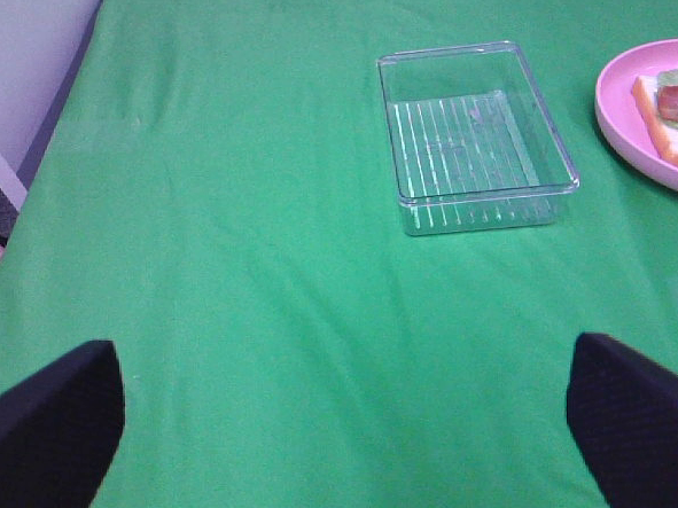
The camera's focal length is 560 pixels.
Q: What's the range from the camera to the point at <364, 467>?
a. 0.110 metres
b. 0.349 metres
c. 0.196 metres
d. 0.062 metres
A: b
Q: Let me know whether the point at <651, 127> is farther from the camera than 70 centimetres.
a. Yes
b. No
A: b
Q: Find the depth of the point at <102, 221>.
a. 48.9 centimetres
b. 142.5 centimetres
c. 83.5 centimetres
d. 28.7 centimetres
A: a
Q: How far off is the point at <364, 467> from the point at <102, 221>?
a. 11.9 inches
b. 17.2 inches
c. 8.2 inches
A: a
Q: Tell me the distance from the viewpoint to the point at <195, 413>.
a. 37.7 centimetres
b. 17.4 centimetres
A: a
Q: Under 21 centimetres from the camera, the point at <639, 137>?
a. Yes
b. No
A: b
